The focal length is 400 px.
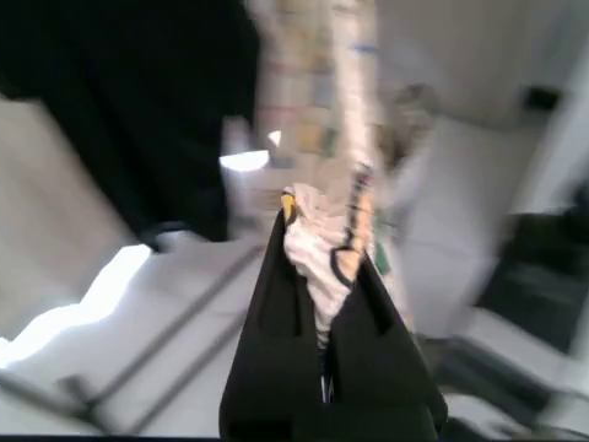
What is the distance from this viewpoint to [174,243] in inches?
51.75

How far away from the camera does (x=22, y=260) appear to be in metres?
1.001

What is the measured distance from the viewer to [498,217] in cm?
127.9

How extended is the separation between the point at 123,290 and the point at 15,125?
0.566 metres

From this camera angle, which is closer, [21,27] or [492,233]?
[21,27]

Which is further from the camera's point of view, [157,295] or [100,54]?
[157,295]

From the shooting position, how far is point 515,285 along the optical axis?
594 millimetres

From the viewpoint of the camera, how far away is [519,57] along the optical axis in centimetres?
134.6

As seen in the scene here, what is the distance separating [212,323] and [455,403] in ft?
2.507

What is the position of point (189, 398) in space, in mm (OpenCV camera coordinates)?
(-270, 456, 1006)

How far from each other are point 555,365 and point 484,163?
1031 mm

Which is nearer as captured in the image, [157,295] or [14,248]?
[14,248]

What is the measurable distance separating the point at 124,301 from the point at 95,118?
699 millimetres

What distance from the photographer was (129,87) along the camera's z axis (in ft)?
2.096

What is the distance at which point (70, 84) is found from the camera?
612 millimetres

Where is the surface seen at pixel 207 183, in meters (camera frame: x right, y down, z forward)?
(-0.180, -0.077, 0.823)

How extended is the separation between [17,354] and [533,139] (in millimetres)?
1832

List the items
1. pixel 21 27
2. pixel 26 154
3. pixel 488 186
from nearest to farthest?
pixel 21 27 → pixel 26 154 → pixel 488 186

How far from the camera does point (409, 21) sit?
4.938ft

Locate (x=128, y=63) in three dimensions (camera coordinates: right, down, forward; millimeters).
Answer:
(-260, -247, 609)

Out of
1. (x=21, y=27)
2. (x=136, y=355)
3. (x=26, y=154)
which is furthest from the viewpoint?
(x=136, y=355)

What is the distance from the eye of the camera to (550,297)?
57.8 centimetres

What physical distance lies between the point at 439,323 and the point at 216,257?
681 millimetres
